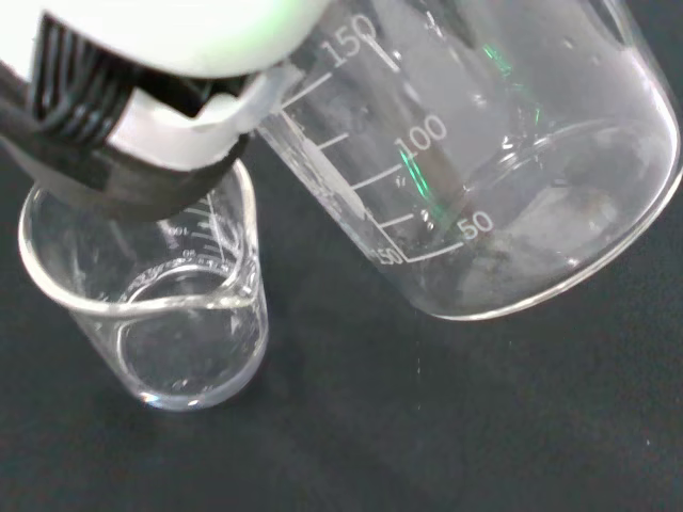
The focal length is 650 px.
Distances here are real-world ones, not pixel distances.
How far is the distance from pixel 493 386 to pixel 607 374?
0.050 m

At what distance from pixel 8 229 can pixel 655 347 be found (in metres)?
0.296

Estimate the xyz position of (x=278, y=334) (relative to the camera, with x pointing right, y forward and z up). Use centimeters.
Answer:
(-2.9, 28.4, -3.4)

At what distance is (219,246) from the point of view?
0.299 metres

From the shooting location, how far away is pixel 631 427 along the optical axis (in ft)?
0.888

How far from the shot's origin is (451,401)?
0.272 meters

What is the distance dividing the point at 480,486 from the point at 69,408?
0.542ft

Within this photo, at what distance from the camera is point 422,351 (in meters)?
0.284

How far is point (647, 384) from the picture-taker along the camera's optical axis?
281mm

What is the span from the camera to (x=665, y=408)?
0.276 meters

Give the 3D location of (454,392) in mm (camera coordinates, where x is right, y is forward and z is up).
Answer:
(46, 274, -57)

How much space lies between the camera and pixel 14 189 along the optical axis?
0.314 metres

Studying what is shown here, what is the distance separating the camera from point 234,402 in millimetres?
267

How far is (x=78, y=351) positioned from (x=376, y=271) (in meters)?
0.134

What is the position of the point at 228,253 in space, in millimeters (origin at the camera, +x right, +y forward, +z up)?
(-53, 299, 2)

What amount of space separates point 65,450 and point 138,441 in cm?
2.7

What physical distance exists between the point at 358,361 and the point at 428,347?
0.032 meters

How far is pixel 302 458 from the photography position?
0.257m
